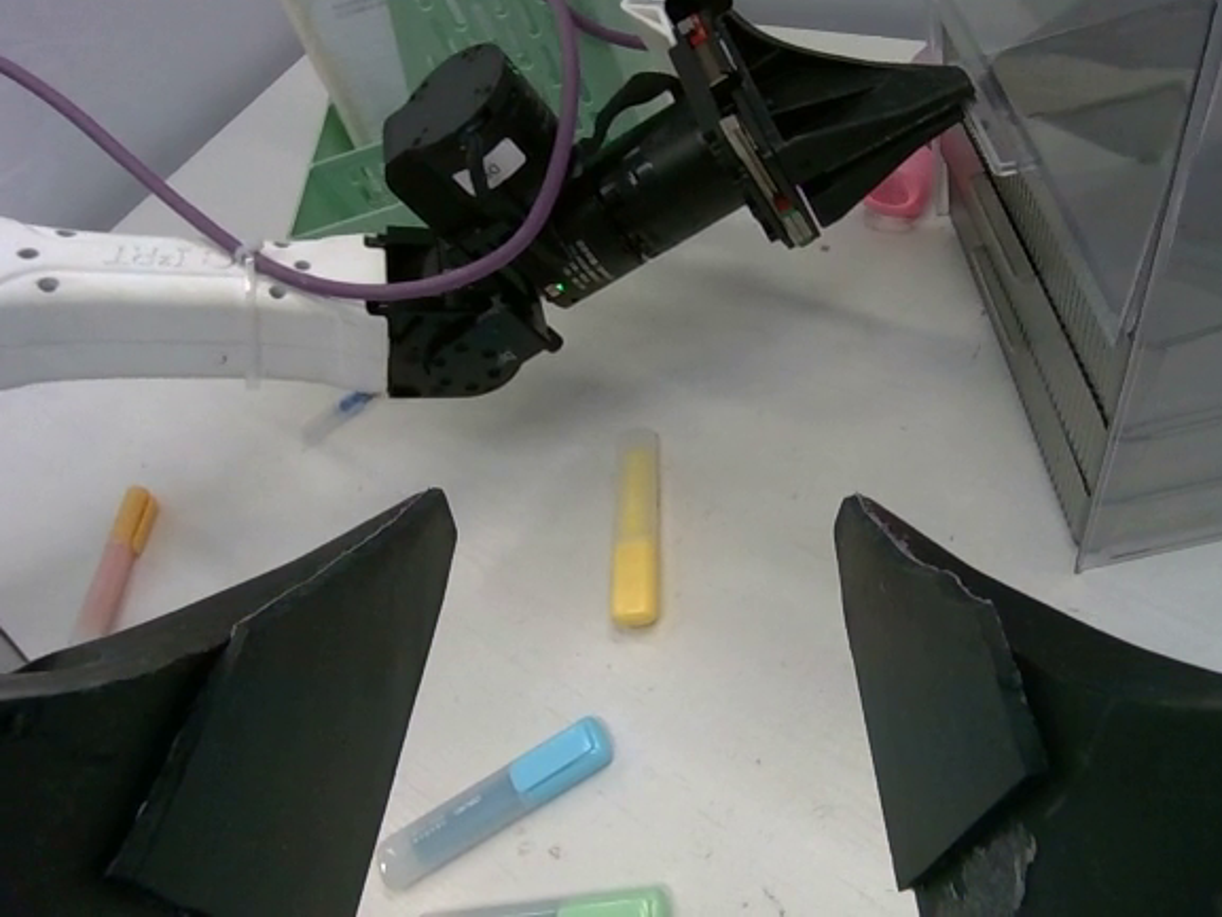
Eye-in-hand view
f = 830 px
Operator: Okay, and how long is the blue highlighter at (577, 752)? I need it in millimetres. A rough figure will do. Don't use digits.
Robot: one hundred twenty-three millimetres
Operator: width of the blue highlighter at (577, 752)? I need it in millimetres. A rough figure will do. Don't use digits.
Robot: twenty-three millimetres
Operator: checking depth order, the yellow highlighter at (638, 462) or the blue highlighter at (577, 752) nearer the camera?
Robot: the blue highlighter
